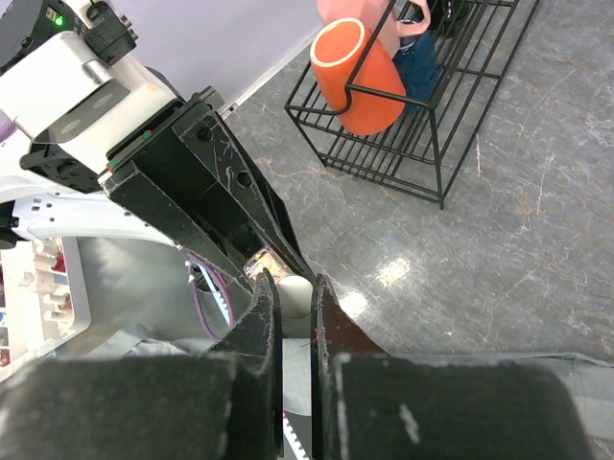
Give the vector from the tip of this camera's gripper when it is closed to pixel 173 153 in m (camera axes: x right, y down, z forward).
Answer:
(-0.069, -0.062, 0.052)

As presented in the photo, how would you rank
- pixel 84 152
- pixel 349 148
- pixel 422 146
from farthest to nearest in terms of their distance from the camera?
pixel 349 148
pixel 422 146
pixel 84 152

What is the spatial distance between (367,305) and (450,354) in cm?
12.1

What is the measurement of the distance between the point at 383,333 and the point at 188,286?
1.096ft

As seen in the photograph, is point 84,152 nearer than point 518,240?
Yes

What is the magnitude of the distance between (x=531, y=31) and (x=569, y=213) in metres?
0.287

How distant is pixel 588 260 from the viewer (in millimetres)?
442

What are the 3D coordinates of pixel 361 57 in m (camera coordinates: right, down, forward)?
(0.051, -0.159, 0.341)

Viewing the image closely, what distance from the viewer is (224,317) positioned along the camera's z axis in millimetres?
596

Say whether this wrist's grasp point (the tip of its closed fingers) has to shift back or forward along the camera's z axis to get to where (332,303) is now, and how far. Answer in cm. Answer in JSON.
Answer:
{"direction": "back", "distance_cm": 3.8}

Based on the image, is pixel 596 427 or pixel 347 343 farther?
pixel 596 427

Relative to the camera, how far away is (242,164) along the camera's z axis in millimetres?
207

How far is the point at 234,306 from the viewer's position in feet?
1.973

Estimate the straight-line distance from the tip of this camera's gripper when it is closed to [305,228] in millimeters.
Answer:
443

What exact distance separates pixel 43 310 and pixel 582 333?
0.831 meters

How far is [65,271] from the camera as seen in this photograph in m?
0.700

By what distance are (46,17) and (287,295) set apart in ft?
0.656

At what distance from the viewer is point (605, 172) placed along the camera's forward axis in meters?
0.461

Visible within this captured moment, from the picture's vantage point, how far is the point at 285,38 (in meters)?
0.745

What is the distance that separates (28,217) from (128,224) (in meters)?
0.113

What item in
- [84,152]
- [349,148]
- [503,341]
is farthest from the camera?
[349,148]

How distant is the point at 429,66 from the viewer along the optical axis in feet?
1.635

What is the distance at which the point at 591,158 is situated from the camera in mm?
471

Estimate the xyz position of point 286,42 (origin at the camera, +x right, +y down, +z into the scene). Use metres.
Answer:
(-0.038, -0.380, 0.752)

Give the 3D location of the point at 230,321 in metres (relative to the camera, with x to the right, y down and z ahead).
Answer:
(-0.115, 0.140, 0.581)

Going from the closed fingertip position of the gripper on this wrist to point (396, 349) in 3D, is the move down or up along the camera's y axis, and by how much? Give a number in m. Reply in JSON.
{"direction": "down", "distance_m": 0.135}
